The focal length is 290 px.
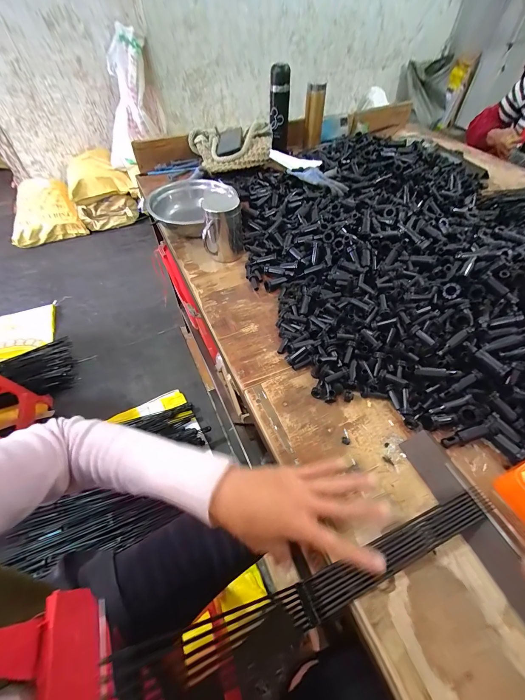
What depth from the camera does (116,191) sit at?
6.152 ft

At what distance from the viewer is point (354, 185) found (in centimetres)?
79.7

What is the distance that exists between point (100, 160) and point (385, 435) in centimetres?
256.1

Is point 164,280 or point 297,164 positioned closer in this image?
point 297,164

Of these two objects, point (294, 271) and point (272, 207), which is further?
point (272, 207)

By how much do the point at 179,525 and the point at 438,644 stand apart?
0.345m

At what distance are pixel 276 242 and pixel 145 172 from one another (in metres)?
0.643

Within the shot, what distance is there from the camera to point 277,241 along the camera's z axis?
0.658m

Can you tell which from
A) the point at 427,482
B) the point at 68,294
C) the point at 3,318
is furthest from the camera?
the point at 68,294

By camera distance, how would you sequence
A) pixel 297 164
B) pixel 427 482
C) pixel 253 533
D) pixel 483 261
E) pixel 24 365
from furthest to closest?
pixel 24 365
pixel 297 164
pixel 483 261
pixel 427 482
pixel 253 533

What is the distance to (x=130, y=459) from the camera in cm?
31.9

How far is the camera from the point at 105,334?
4.874ft

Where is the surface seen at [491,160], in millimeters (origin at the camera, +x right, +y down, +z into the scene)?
(771, -638, 966)

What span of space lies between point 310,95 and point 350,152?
23.1 cm

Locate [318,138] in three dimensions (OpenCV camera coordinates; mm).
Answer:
(200, -756, 1028)

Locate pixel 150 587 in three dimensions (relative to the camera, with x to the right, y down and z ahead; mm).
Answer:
(-155, 329, 398)

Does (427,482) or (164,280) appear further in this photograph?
(164,280)

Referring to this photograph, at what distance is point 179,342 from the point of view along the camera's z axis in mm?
1461

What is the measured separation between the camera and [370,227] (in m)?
0.581

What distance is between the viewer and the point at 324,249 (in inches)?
23.48

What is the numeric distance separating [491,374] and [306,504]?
1.096ft

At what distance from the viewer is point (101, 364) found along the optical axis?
134.9cm

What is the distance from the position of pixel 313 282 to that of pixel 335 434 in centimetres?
30.5
